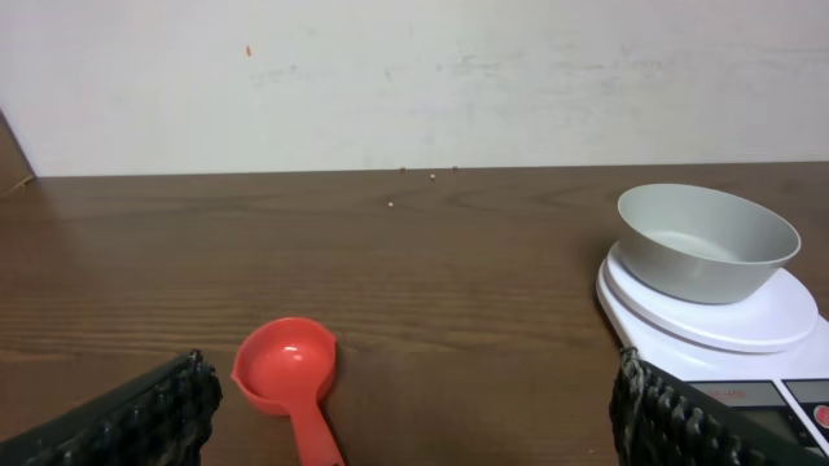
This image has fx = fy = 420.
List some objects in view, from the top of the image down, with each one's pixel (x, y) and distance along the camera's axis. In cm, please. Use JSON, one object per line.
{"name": "gray bowl", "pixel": [694, 244], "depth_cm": 36.1}
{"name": "white kitchen scale", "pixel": [764, 355], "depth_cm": 27.6}
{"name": "red plastic scoop", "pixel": [285, 366], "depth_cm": 29.0}

